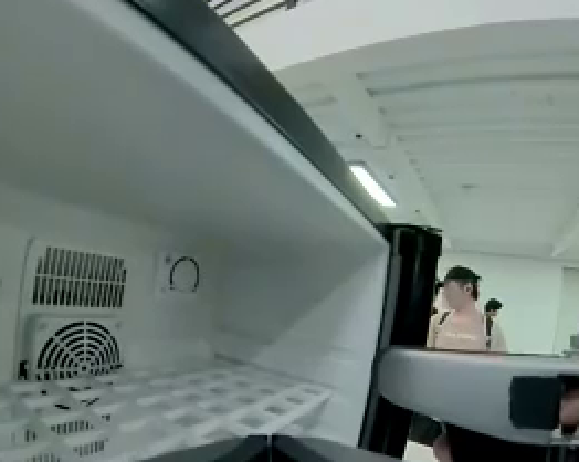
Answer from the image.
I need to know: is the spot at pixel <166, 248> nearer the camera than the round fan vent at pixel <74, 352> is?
no
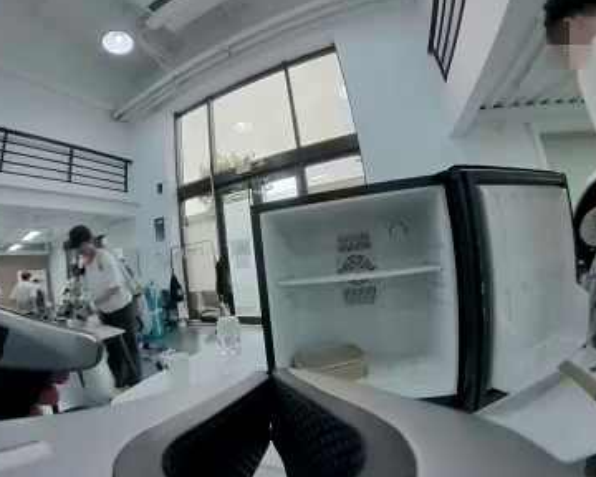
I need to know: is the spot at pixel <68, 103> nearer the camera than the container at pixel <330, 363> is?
no
